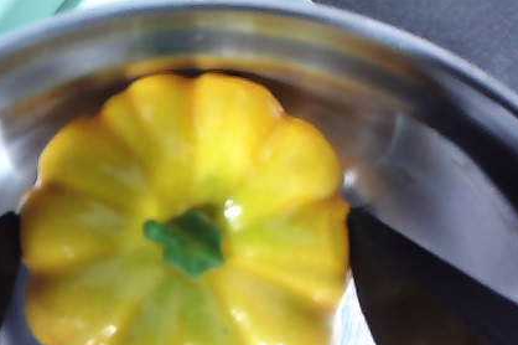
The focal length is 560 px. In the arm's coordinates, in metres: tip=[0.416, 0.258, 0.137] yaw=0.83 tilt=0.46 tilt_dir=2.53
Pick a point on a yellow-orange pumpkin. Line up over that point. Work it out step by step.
Yellow-orange pumpkin: at (186, 233)
Spot straight below the gripper: (187, 229)
Gap right in the image ~ 0.000 m
Gap up in the image ~ 0.003 m
Image right, in the arm's axes = (cos(yaw), sin(yaw)) = (cos(0.83), sin(0.83)) = (0.675, 0.738)
Image up, in the arm's axes = (-sin(yaw), cos(yaw)) = (-0.738, 0.675)
Move = gap right * image right + gap up * image up = 0.000 * (0.675, 0.738) + 0.003 * (-0.738, 0.675) = (-0.002, 0.002) m
New position = tip + move = (0.416, 0.258) + (-0.002, 0.002) = (0.414, 0.260) m
Distance to move = sqrt((-0.002)**2 + 0.002**2) = 0.003 m
Lined up already (within 0.02 m)? 0.003 < 0.02, so yes
